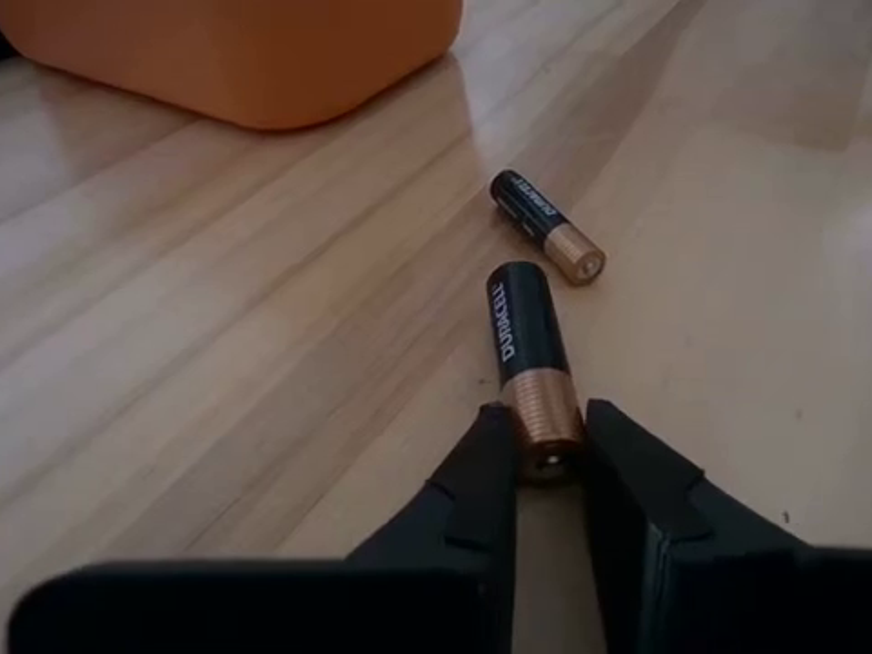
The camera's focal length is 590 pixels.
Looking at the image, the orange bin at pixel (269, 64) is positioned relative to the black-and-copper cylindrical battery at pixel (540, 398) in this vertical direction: up.
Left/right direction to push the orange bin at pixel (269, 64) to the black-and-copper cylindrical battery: right.
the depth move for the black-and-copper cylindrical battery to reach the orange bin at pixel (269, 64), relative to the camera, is farther
